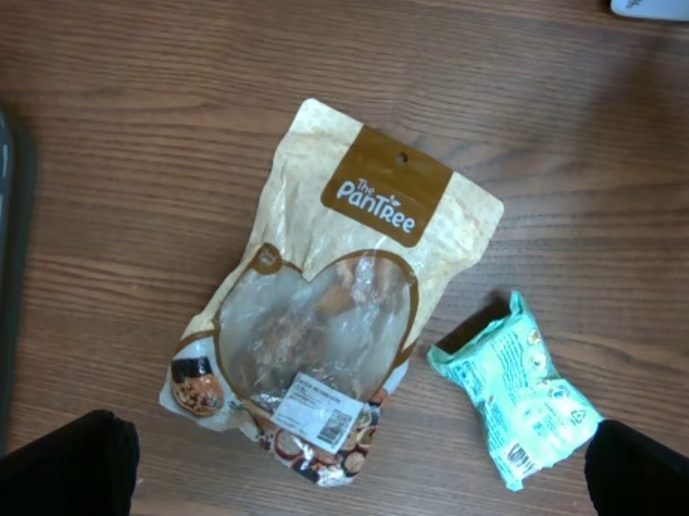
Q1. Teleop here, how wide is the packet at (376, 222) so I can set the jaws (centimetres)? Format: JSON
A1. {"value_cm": 12.9}

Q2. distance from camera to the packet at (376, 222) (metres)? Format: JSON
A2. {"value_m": 0.307}

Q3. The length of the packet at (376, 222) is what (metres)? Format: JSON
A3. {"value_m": 0.217}

